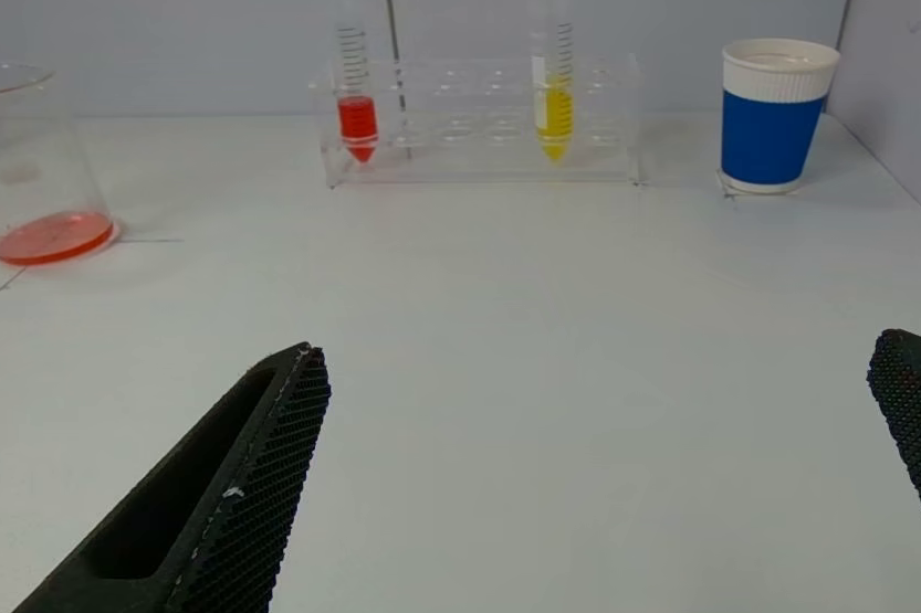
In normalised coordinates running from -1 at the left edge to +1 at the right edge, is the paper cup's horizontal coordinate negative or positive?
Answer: positive
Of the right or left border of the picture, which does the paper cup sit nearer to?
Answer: right
